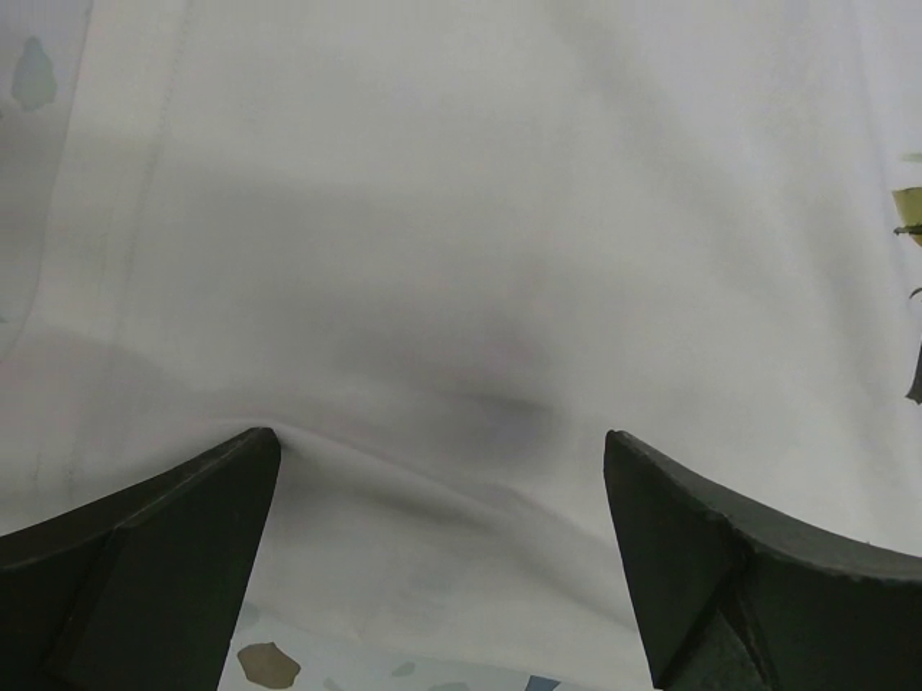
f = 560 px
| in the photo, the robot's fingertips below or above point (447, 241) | below |
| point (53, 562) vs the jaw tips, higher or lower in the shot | lower |
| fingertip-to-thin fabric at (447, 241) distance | 6 centimetres |
